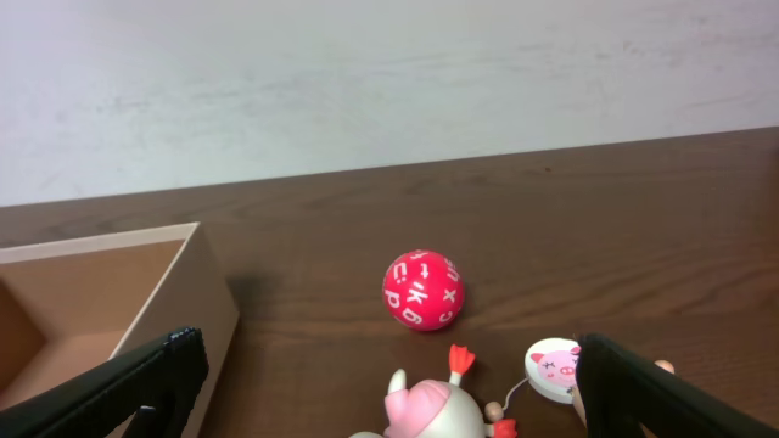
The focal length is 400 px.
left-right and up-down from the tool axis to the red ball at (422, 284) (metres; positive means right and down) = 0.025, 0.090
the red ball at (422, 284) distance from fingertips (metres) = 0.191
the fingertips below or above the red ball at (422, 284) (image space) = below
